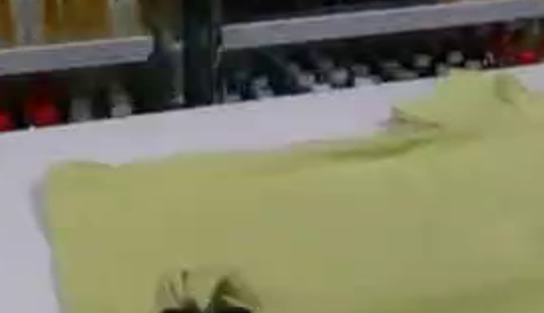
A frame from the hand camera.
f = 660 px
Q1. What's the depth of the point at (42, 288) in this frame? Answer in a sentence.
A1. In this image, the depth of the point at (42, 288) is roughly 12.8 inches.

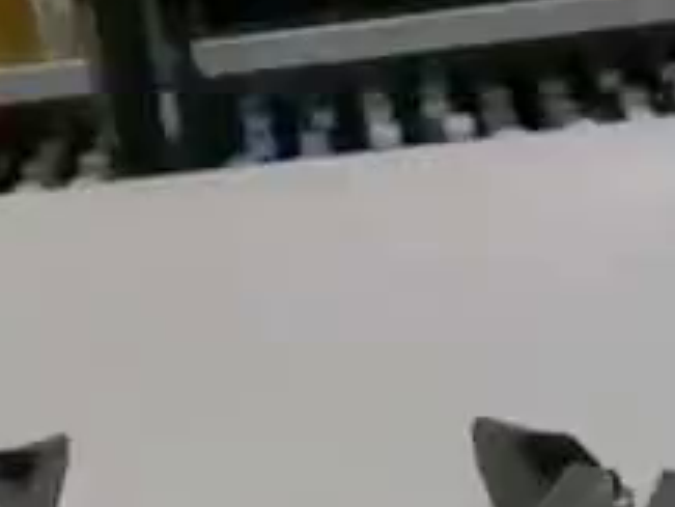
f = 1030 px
Q2. What's the depth of the point at (427, 69) in this frame? Answer in a sentence.
A2. In this image, the depth of the point at (427, 69) is roughly 51.4 inches.

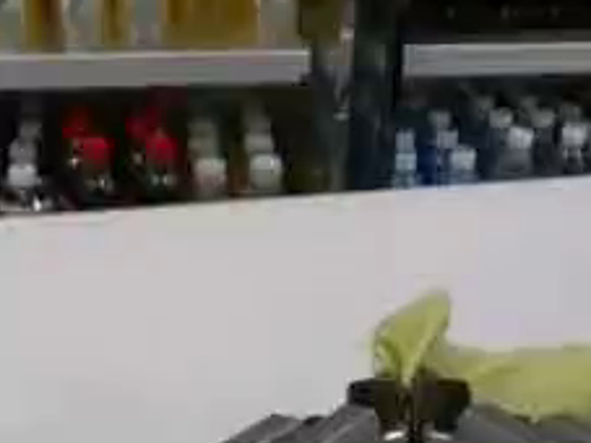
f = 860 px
Q3. What's the depth of the point at (394, 19) in this frame? Answer in a sentence.
A3. In this image, the depth of the point at (394, 19) is roughly 36.7 inches.

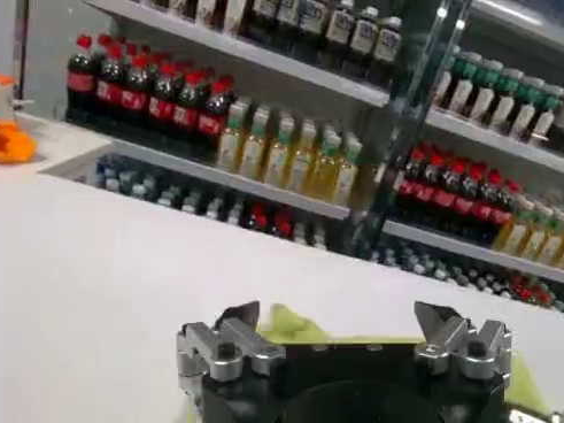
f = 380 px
Q4. What's the depth of the point at (443, 50) in this frame? Answer in a sentence.
A4. In this image, the depth of the point at (443, 50) is roughly 37.1 inches.

